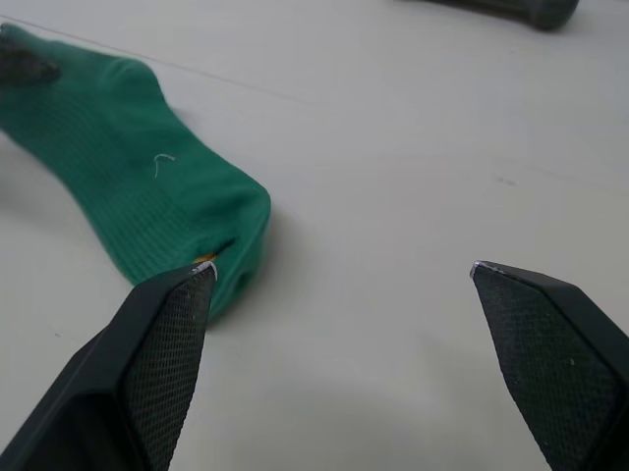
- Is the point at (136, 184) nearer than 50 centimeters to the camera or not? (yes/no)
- Yes.
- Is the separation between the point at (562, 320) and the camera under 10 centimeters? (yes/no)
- Yes.
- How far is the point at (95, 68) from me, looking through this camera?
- 24.8 centimeters.
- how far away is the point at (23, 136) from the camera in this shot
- 23.4 centimeters.
